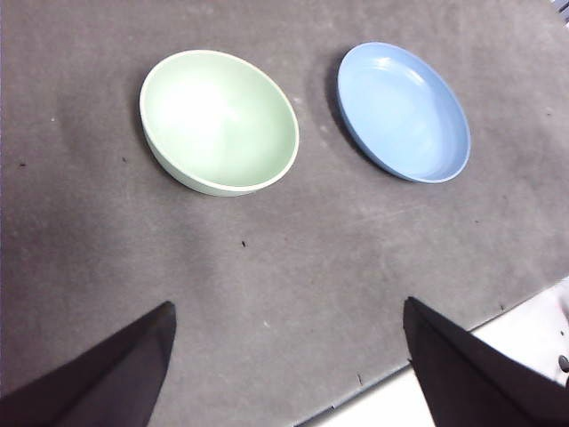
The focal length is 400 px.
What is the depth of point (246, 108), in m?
0.39
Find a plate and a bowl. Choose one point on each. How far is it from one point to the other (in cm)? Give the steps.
Plate: pixel (401, 110), depth: about 53.1 cm
Bowl: pixel (218, 121), depth: about 39.0 cm
Gap in the image plane: about 22.0 cm
Depth gap = 53.1 - 39.0 = 14.1 cm
Distance = sqrt(gap in the image plane^2 + depth gap^2) = sqrt(22.0^2 + 14.1^2) = 26.1 cm
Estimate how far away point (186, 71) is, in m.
0.36
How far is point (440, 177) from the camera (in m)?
0.49
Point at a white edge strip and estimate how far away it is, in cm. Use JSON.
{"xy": [524, 339], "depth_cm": 47.7}
